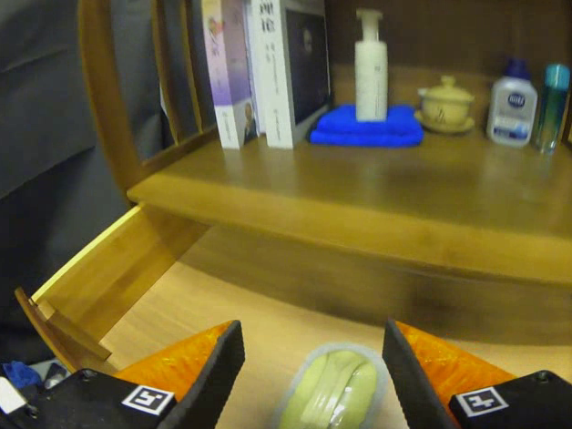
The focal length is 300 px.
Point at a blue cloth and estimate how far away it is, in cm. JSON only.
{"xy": [341, 131], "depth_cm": 34.8}
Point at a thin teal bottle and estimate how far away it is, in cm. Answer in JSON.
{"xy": [556, 79], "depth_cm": 25.0}
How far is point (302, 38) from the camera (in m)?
0.314
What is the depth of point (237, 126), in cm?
35.0
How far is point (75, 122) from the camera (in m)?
0.563
